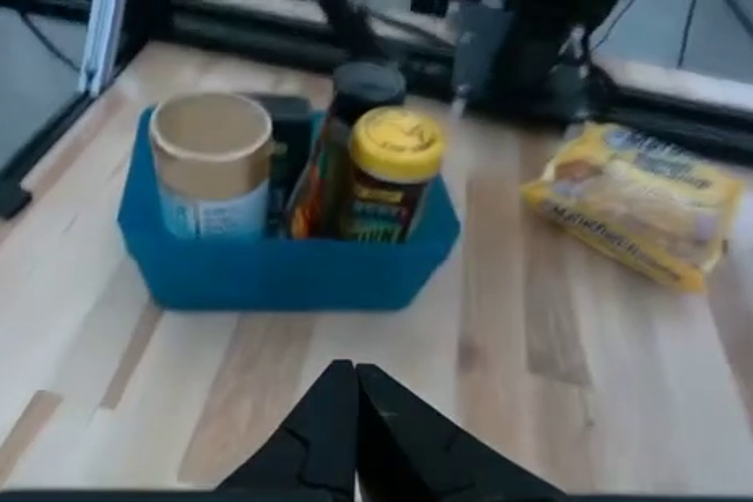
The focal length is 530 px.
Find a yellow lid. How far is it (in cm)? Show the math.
Position in the image: (398, 137)
Edges: (353, 134), (442, 154)
Size in pixels = sqrt((442 - 353)^2 + (154 - 134)^2) = 91 px
True size ≈ 4.5 cm
Depth = focal length * true size / size in pixels = 530 * 4.5 / 91 = 26.2 cm
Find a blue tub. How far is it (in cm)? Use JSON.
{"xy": [206, 275], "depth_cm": 29.1}
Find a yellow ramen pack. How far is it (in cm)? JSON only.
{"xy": [625, 189], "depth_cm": 37.5}
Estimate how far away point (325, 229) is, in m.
0.303
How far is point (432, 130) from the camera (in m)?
0.271
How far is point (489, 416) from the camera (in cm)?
29.6
